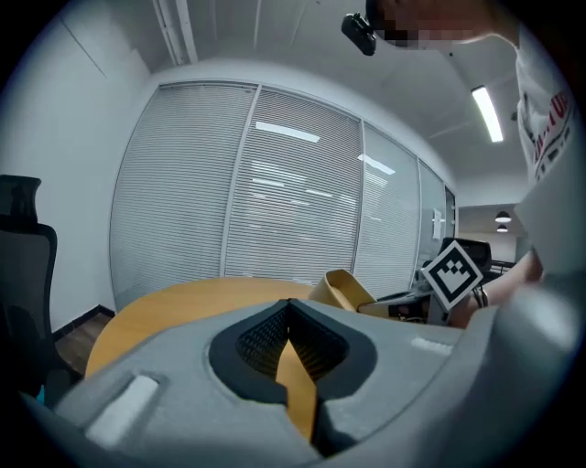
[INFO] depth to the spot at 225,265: 92.1 cm.
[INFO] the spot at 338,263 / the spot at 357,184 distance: 75.7 cm.
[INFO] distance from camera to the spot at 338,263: 115.5 cm.
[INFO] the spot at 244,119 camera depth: 90.7 cm.
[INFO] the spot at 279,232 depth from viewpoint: 101.5 cm.
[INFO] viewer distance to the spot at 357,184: 118.5 cm.
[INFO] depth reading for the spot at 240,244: 94.4 cm.
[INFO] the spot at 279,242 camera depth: 101.8 cm.
